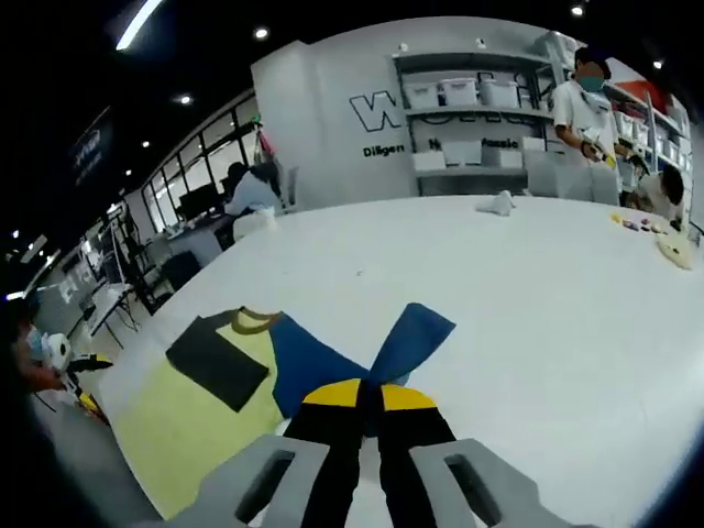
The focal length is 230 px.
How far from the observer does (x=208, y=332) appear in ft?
1.347

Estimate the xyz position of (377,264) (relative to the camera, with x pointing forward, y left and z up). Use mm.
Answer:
(524, -28, 22)

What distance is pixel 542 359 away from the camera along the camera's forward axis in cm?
22.8

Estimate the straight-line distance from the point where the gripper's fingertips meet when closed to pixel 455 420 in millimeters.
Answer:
155

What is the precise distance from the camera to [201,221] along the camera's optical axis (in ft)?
7.069

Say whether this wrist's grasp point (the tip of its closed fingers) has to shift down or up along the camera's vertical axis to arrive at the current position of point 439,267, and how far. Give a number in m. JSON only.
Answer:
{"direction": "up", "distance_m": 0.069}

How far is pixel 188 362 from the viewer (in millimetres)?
336

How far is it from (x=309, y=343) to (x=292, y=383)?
7.6cm

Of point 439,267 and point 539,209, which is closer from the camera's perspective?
point 439,267

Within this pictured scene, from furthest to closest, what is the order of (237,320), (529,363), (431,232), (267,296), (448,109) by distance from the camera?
(448,109), (431,232), (267,296), (237,320), (529,363)

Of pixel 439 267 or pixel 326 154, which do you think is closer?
pixel 439 267

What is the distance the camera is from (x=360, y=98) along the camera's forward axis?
2.052 meters

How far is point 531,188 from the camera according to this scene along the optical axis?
4.704 feet

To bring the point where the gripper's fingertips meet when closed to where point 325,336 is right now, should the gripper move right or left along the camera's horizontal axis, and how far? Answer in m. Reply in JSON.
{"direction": "left", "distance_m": 0.076}

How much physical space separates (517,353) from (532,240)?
36.8 centimetres

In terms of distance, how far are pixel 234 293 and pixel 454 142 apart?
7.053 feet

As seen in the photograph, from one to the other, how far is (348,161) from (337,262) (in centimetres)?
230.4

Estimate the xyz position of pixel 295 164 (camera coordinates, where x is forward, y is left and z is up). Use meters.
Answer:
(2.426, 0.821, 1.290)

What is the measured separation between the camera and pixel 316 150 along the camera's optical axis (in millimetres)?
2320

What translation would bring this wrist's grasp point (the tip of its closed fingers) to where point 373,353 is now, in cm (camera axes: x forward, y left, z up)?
(18.7, 0.0, -5.6)

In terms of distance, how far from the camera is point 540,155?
1.351 metres

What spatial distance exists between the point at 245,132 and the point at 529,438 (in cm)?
432.2

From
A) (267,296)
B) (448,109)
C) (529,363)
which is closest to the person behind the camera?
(529,363)

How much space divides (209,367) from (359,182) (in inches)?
101.99

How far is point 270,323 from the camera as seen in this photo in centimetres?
40.3

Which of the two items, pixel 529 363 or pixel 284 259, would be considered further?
pixel 284 259

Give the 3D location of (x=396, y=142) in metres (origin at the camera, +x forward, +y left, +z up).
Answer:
(2.258, -0.342, 1.456)
